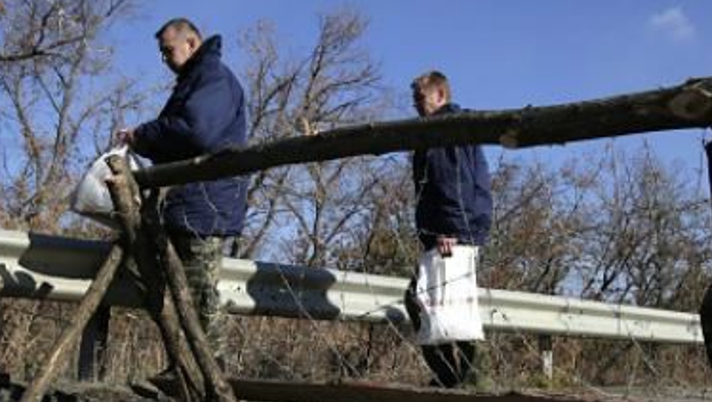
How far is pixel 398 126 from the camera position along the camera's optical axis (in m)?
3.90

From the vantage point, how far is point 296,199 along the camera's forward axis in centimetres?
1864

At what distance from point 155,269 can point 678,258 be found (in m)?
4.26

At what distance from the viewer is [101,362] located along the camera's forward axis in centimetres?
591

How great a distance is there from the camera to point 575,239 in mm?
8250

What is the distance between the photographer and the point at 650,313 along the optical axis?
31.4 ft

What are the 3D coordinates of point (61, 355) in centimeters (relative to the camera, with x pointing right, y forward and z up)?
(-133, 469, -70)

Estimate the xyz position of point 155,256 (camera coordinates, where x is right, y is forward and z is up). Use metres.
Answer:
(-0.94, 4.91, -0.26)

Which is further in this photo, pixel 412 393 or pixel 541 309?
pixel 541 309

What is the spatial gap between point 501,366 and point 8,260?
4.16m

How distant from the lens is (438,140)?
3726mm

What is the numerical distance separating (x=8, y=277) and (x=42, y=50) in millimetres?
14708

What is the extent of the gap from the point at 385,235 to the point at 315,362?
1.86 metres

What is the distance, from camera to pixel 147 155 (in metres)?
5.53

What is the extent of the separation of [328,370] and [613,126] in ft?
14.9

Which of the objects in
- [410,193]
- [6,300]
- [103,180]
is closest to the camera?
[103,180]

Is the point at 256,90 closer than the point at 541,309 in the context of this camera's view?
No

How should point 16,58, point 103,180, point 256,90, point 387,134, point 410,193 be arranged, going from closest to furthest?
point 387,134 < point 103,180 < point 410,193 < point 16,58 < point 256,90

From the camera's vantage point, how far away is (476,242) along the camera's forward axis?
6551 mm

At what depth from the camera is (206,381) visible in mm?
4747

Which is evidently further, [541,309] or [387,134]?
[541,309]

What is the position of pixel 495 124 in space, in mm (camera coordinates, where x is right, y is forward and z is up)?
(450, 3480, 245)

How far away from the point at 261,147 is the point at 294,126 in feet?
66.2
